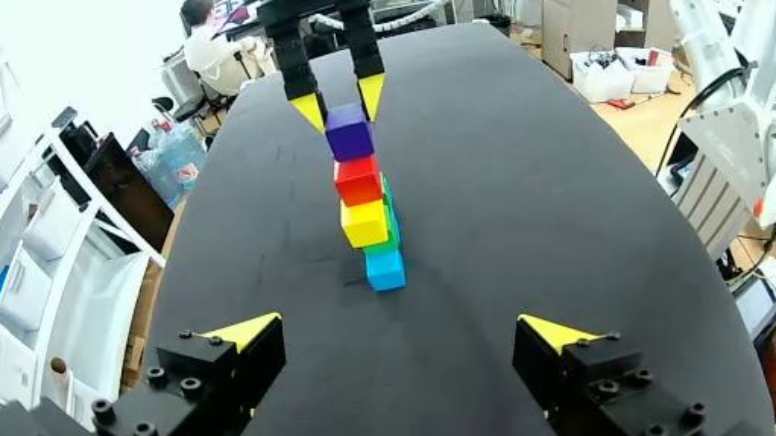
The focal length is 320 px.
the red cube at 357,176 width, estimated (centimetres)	3.3
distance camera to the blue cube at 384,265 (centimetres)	28.1
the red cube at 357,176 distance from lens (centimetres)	23.6
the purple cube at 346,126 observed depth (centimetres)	22.4
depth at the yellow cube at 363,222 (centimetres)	24.4
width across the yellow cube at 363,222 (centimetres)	3.4
